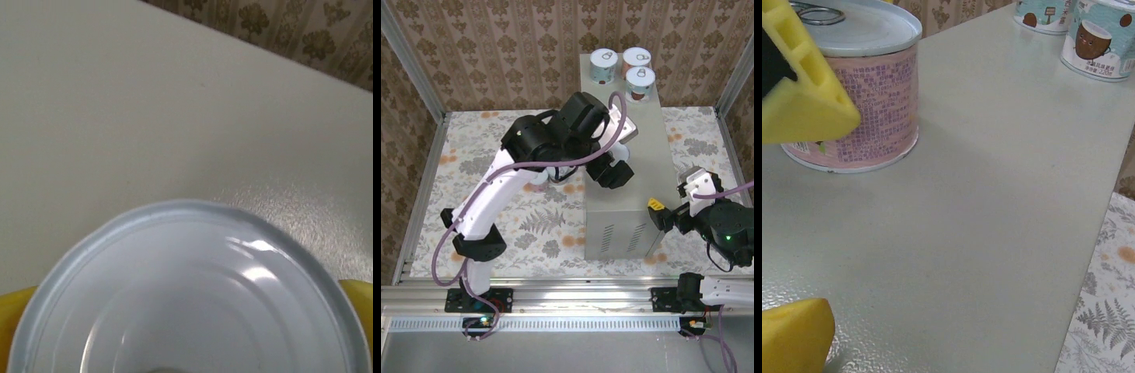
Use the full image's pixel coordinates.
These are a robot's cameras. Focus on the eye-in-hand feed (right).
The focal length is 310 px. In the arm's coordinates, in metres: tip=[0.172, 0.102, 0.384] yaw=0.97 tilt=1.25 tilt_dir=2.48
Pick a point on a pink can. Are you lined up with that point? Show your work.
Pink can: at (854, 96)
Spot straight below the gripper: (977, 342)
Gap right in the image: about -0.060 m
Gap up in the image: about 0.082 m
Image right, in the arm's axes = (cos(yaw), sin(yaw)) = (cos(0.97), sin(0.97)) = (0.565, 0.825)
Image up, in the arm's axes = (-sin(yaw), cos(yaw)) = (-0.825, 0.565)
Move = gap right * image right + gap up * image up = -0.060 * (0.565, 0.825) + 0.082 * (-0.825, 0.565) = (-0.102, -0.003) m
New position = tip + move = (0.172, 0.102) + (-0.102, -0.003) = (0.070, 0.099) m
Distance to move = sqrt((-0.102)^2 + (-0.003)^2) = 0.102 m
Lined up (within 0.02 m)? 0.102 >= 0.02, so no
